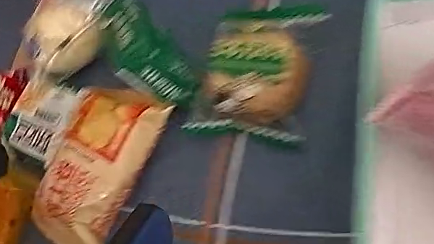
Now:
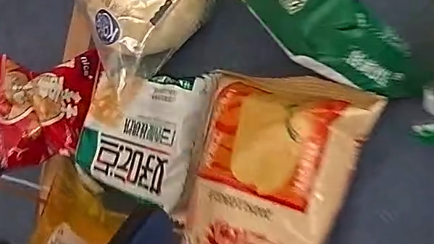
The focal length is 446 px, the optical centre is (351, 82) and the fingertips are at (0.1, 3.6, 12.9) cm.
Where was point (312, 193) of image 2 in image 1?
[119, 152]
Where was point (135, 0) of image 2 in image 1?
[53, 35]
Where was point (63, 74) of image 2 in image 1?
[5, 78]
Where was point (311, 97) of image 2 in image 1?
[129, 101]
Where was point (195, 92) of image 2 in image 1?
[78, 96]
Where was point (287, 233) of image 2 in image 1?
[101, 172]
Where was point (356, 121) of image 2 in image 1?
[151, 117]
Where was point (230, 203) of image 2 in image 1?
[74, 150]
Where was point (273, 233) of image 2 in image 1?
[93, 171]
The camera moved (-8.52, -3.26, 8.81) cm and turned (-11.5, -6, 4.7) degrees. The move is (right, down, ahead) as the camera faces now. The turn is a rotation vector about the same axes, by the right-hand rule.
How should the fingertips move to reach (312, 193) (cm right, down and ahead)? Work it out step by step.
In image 1: (119, 152)
Lens distortion: too large to triangulate
Estimated depth ≈ 13.6 cm
Right of the camera = (x - centre x) · depth / focal length = (312 - 351) · 13.6 / 446 = -1.2 cm
Down from the camera = (y - centre y) · depth / focal length = (193 - 82) · 13.6 / 446 = 3.4 cm
From the fingertips = (right, down, depth) - fingertips = (-1.2, 3.4, 13.6) - (0.1, 3.6, 12.9) = (-1.3, -0.2, 0.7) cm
Between the fingers? maybe
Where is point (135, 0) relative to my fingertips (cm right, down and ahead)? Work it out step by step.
In image 1: (53, 35)
Lens distortion: too large to triangulate
Estimated depth ≈ 15.9 cm
Right of the camera ≈ -8.5 cm
Down from the camera ≈ -3.2 cm
From the fingertips = (right, down, depth) - fingertips = (-8.5, -3.2, 15.9) - (0.1, 3.6, 12.9) = (-8.6, -6.8, 3.0) cm
Between the fingers? no
